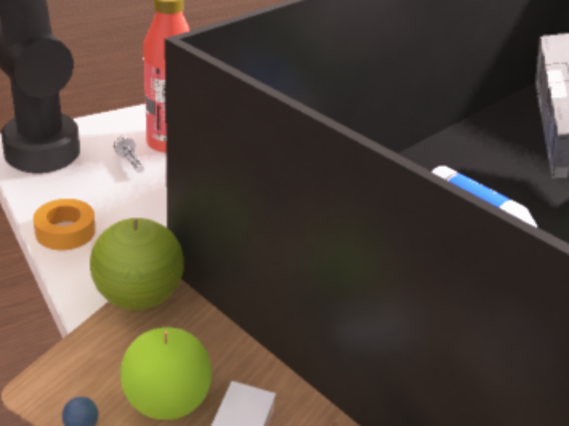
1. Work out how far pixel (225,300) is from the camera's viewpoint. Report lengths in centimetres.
65.4 centimeters
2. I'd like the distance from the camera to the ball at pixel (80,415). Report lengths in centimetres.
53.9 centimeters
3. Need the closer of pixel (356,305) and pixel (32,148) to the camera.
pixel (356,305)
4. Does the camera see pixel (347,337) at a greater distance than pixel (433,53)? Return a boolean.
false
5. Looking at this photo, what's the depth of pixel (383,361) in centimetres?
53.6 centimeters
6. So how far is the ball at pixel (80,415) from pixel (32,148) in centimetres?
34.8 centimeters
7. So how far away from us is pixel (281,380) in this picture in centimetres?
61.1 centimeters
